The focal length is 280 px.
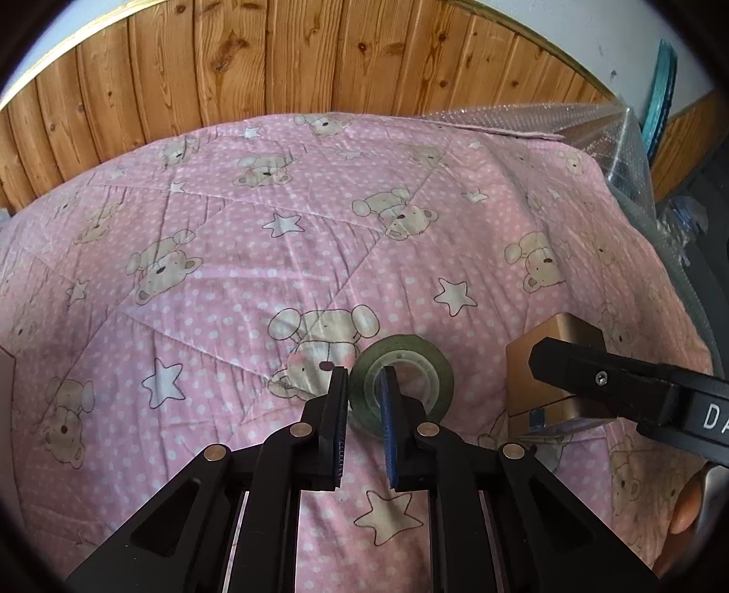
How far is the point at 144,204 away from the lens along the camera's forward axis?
0.625ft

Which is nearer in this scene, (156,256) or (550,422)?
(550,422)

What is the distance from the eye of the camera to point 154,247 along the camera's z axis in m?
0.164

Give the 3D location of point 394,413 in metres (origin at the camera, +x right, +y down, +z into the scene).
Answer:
(0.011, 0.037, 0.088)

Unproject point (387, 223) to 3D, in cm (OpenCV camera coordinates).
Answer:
(2.0, -5.8, 20.3)

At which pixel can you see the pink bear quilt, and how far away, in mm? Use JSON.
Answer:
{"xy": [274, 256], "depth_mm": 171}

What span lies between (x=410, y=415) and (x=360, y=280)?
0.096 metres

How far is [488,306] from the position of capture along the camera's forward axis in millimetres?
170

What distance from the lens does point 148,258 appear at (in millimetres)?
158

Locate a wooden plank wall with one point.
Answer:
(319,59)

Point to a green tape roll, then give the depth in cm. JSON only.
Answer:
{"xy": [424, 365], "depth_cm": 12.8}

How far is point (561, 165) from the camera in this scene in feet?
1.237

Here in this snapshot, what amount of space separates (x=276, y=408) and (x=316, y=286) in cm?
7.3

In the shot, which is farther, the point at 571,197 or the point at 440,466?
the point at 571,197

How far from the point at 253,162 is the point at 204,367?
203mm

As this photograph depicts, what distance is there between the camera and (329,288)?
16.3 cm

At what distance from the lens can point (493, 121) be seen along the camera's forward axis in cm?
36.8

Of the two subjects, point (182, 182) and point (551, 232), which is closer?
point (182, 182)

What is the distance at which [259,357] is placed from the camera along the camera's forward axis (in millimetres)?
133

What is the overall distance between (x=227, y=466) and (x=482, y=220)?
0.248m
